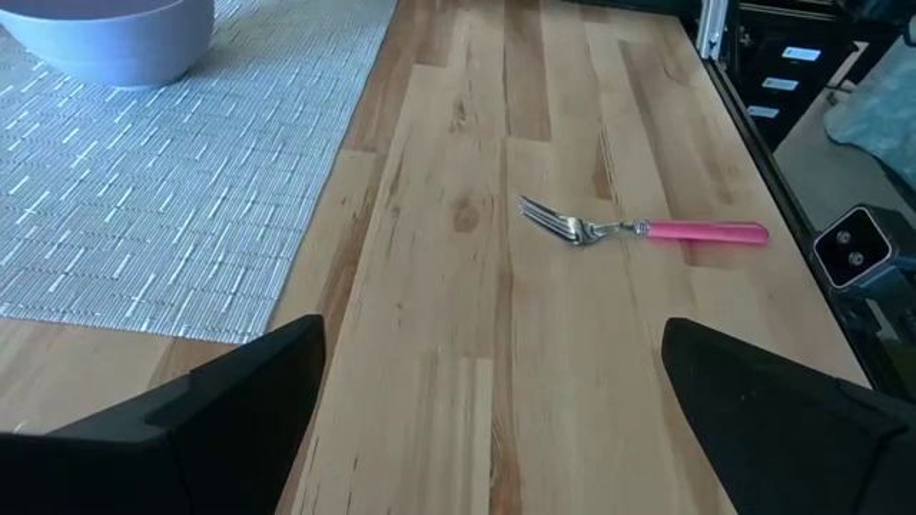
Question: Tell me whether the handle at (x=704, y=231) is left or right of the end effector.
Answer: Right.

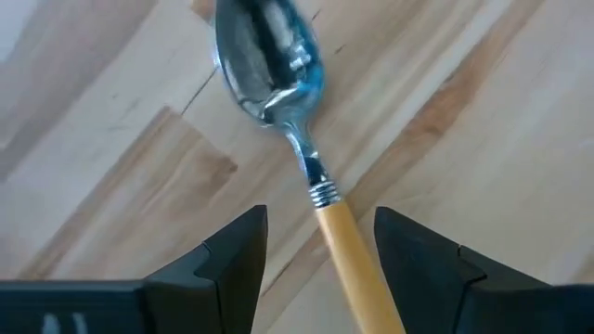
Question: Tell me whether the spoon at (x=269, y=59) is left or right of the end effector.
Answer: Left.

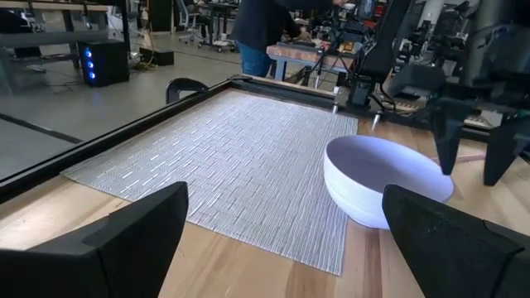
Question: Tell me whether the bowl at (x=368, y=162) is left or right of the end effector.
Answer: Right.

